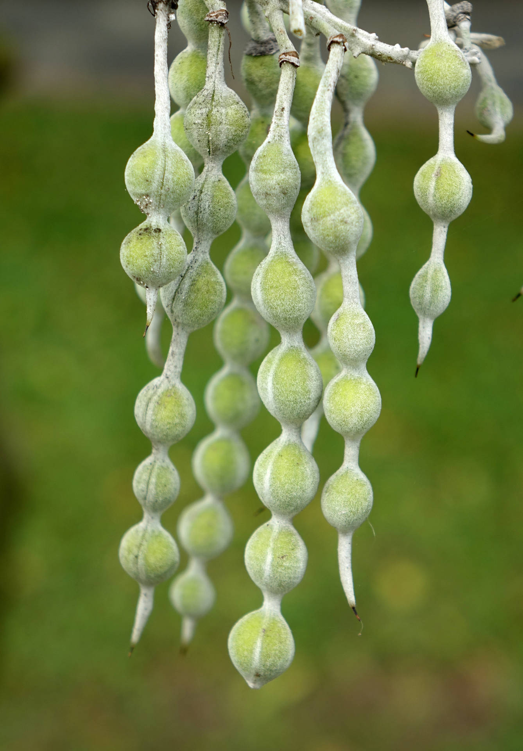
Q: need width of the segmented seed pod @ [281, 400]
A: 0.4 inches
Q: Measure the width of the green pod segment @ [332, 216] from the image.
A: 0.4 inches
Q: How long do you think the segmented seed pod @ [281, 400] is?
A: 4.3 inches
